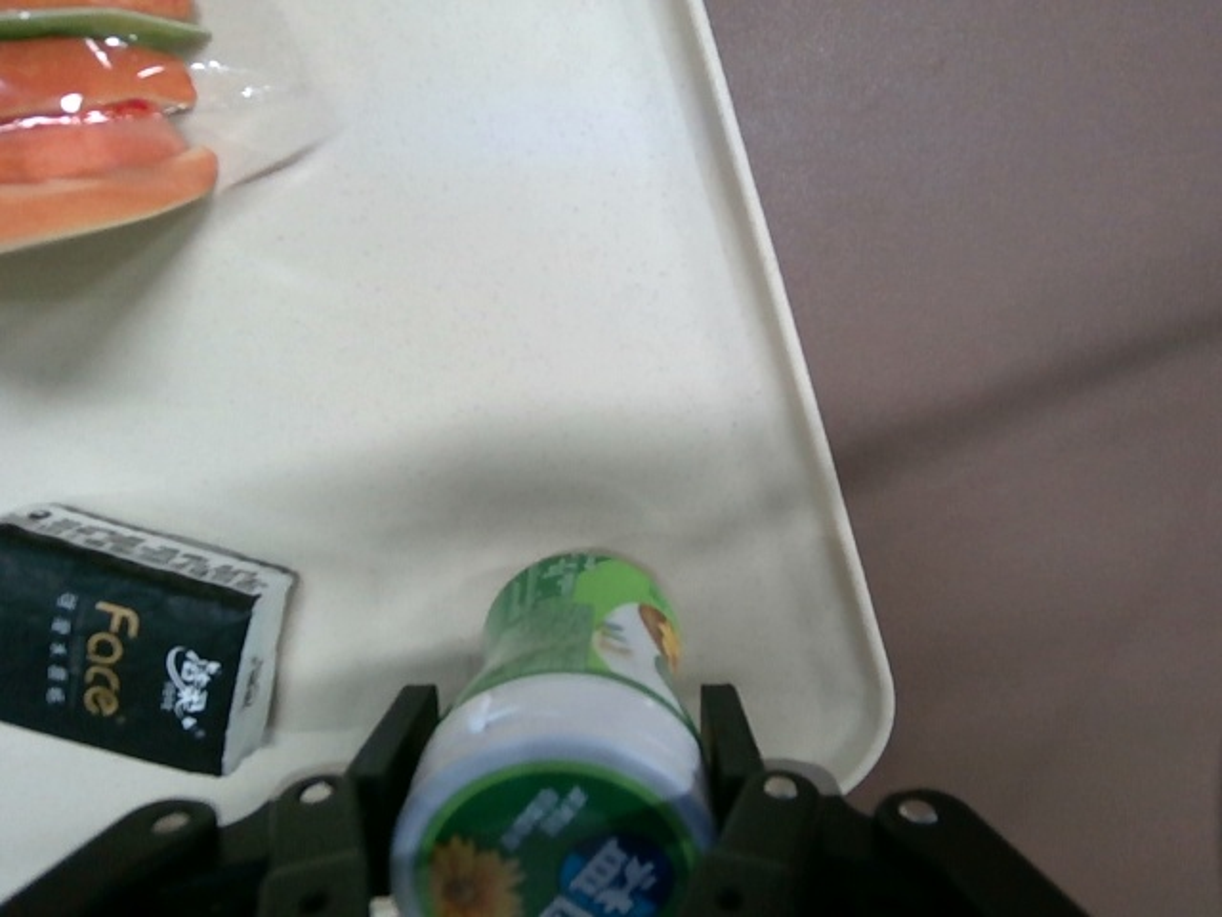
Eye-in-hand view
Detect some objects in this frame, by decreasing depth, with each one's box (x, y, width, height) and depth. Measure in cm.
1. white plastic tray: [0, 0, 892, 896]; 18.8 cm
2. black tissue packet: [0, 504, 296, 270]; 18.1 cm

